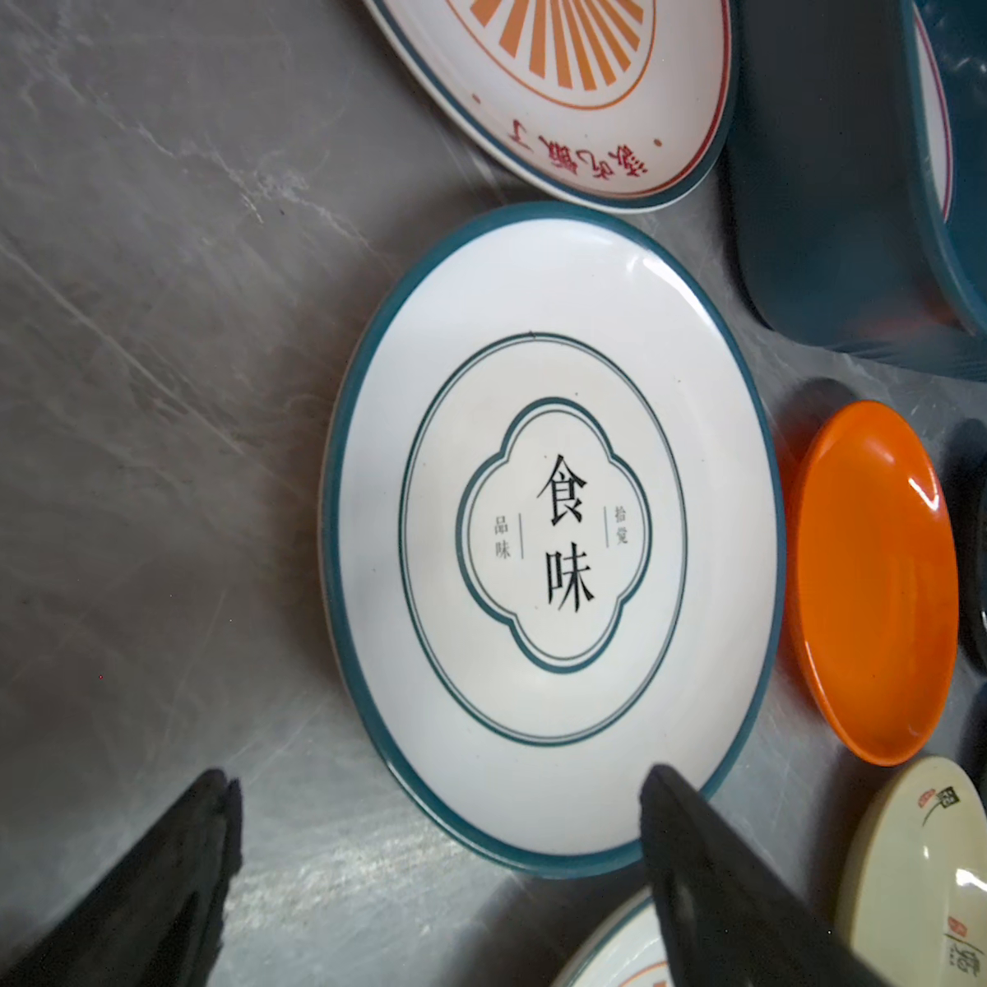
Hey, is the hand aimed at the white cloud-emblem plate located at (552,528) to within about 2 cm? Yes or no? no
How far must the jaws travel forward to reach the level of the white cloud-emblem plate located at (552,528)? Round it. Reply in plain English. That'd be 9 cm.
